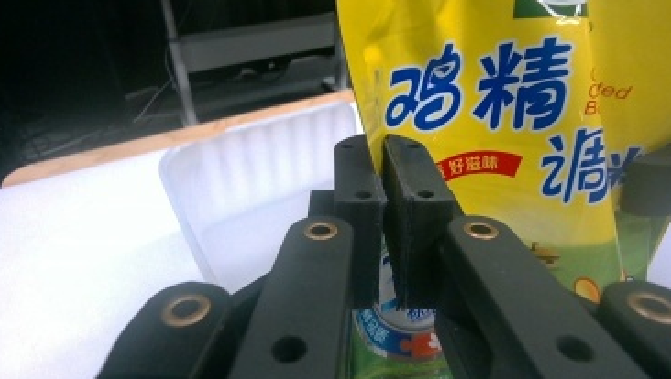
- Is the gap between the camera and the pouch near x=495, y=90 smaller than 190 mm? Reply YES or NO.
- YES.
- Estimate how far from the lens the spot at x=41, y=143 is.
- 1558 mm from the camera.
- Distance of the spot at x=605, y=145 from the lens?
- It's 110 mm away.
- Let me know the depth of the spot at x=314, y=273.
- The camera is 65 mm from the spot at x=314, y=273.
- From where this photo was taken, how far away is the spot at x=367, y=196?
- Somewhere near 87 mm.
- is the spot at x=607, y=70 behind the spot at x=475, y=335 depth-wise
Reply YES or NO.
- YES.
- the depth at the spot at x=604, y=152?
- Approximately 102 mm.
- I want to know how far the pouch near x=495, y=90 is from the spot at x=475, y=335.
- It comes to 64 mm.
